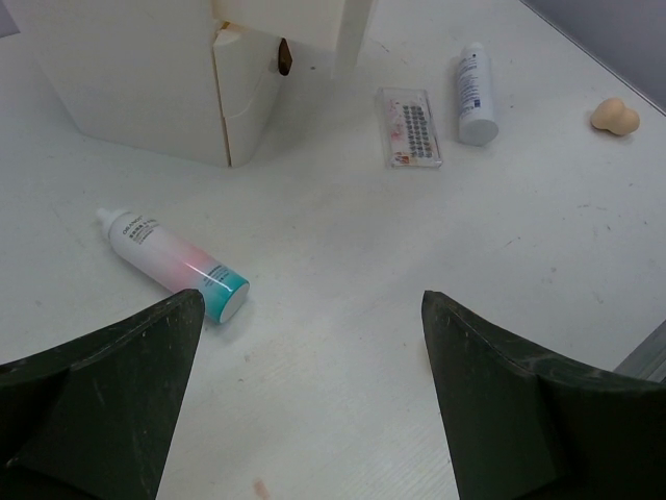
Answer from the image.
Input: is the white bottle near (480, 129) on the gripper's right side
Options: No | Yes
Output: Yes
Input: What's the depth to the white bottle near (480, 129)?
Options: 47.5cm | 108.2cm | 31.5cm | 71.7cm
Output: 47.5cm
